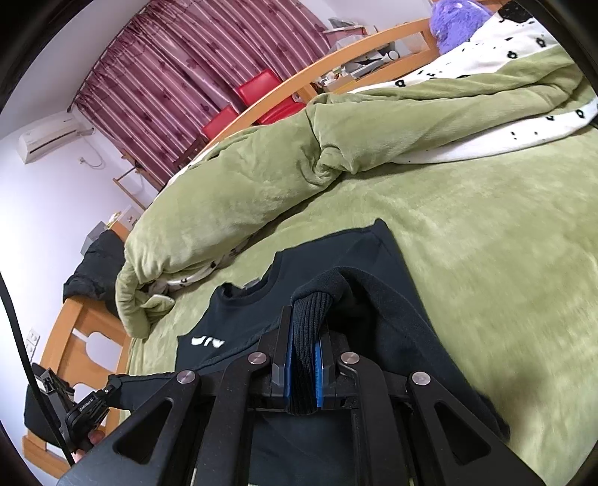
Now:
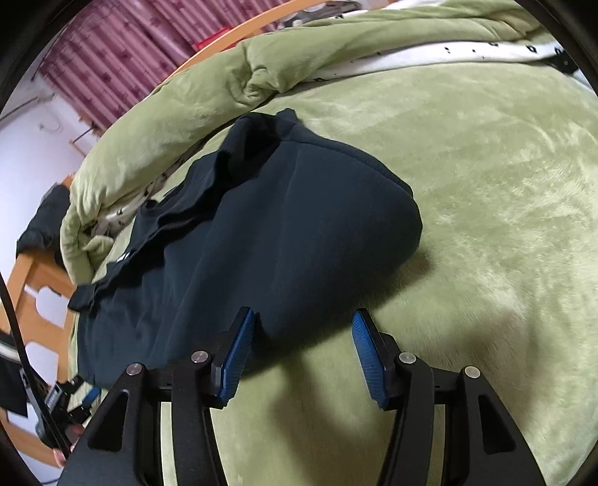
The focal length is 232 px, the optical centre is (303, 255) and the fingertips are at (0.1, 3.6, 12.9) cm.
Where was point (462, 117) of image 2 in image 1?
[536, 253]
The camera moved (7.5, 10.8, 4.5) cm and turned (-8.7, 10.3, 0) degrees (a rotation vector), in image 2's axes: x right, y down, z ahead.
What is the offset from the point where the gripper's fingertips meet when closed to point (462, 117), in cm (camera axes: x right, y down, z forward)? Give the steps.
In image 1: (536, 253)
Lens distortion: too large to triangulate
Depth ≈ 15.9 cm
Right of the camera ≈ 15.9 cm
Down from the camera ≈ -13.8 cm
Offset = (right, down, depth) - fingertips = (15.9, -13.8, 15.9) - (0.1, 3.6, 12.9) = (15.8, -17.4, 3.0) cm
Would the fingertips close on that exact spot? no
